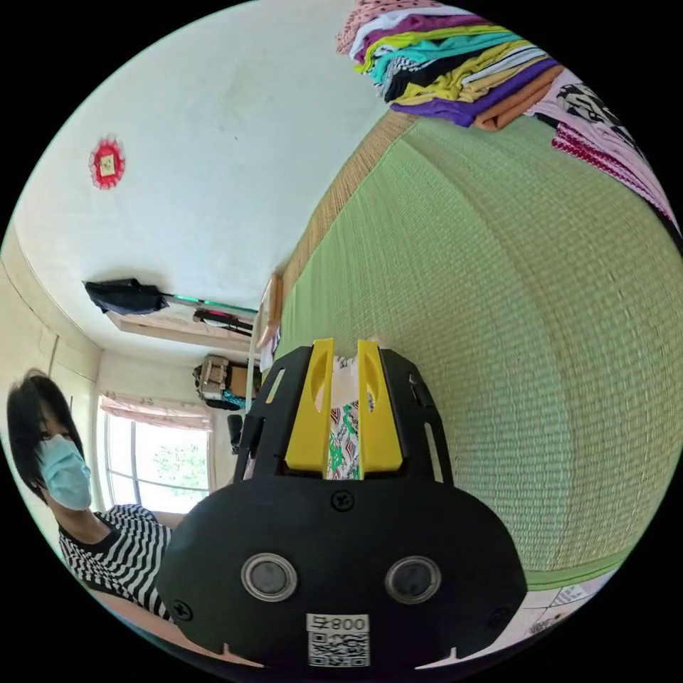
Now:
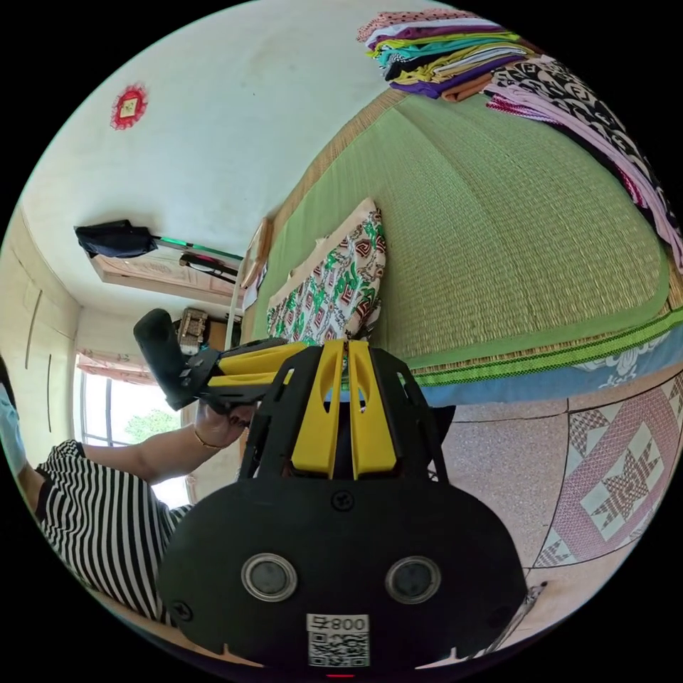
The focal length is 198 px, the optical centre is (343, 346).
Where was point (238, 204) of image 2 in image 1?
[244, 261]
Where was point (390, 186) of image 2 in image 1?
[419, 285]
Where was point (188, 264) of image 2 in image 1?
[202, 320]
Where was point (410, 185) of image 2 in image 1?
[451, 294]
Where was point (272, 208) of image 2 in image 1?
[279, 262]
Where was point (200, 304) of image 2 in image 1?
[221, 351]
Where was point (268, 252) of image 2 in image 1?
[280, 315]
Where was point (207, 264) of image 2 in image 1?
[221, 319]
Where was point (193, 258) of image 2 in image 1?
[206, 314]
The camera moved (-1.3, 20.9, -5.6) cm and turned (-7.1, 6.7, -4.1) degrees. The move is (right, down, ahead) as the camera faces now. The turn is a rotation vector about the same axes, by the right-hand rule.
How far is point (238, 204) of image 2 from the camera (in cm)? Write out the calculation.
In image 1: (244, 261)
Lens distortion: too large to triangulate
Depth by eye ≈ 94.7 cm
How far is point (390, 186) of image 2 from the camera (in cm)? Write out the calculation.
In image 1: (419, 285)
Lens distortion: too large to triangulate
Depth by eye ≈ 31.7 cm
